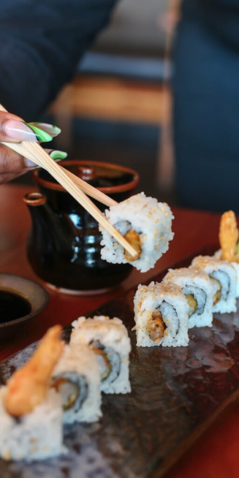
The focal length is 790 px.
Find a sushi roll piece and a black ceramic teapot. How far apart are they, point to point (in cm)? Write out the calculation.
Sushi roll piece: pixel (138, 232), depth ≈ 45.4 cm
Black ceramic teapot: pixel (75, 229), depth ≈ 54.4 cm
Offset across the image ≈ 4.2 cm
Depth offset = 54.4 − 45.4 = 9.0 cm
Distance = √(offset across the image² + depth offset²) = √(4.2² + 9.0²) = 9.9 cm
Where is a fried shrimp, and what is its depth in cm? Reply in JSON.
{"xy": [34, 376], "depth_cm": 38.1}
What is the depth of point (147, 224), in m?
0.448
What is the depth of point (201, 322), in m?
0.521
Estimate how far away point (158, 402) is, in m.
0.434
